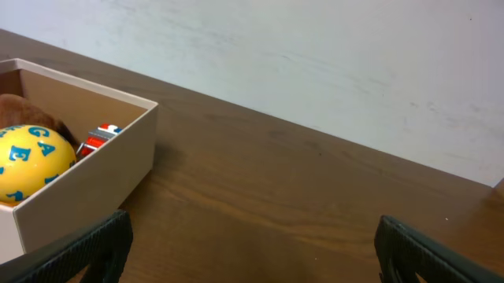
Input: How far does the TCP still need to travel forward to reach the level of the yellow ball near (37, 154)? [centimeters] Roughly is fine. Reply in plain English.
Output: In the pointing direction, the distance still to close between the jaws and the yellow ball near (37, 154) is 10cm.
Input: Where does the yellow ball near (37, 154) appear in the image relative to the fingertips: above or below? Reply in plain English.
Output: In the image, the yellow ball near (37, 154) is above the fingertips.
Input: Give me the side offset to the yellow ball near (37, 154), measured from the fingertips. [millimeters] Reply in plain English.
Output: Relative to the jaws, the side-to-side position of the yellow ball near (37, 154) is 163mm to the left.
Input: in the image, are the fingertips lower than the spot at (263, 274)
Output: No.
